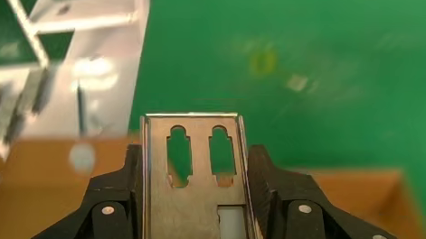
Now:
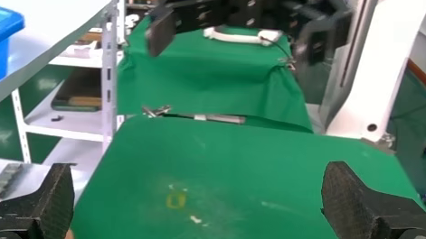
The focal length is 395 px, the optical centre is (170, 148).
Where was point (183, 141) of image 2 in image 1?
out of view
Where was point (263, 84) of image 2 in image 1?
out of view
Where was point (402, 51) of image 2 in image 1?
out of view
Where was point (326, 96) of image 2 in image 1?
out of view
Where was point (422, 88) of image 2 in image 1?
out of view
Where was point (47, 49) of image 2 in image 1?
out of view
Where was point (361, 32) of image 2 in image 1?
out of view
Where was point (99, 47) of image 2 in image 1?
out of view
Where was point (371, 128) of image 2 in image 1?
out of view
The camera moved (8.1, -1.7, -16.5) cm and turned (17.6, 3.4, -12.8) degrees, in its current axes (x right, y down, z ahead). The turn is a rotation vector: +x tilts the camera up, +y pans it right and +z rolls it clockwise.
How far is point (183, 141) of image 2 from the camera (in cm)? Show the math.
Same point in image 1: out of view, so can't triangulate
Depth ≈ 84.0 cm
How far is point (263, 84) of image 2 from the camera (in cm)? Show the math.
Same point in image 1: out of view, so can't triangulate
Depth ≈ 138.4 cm
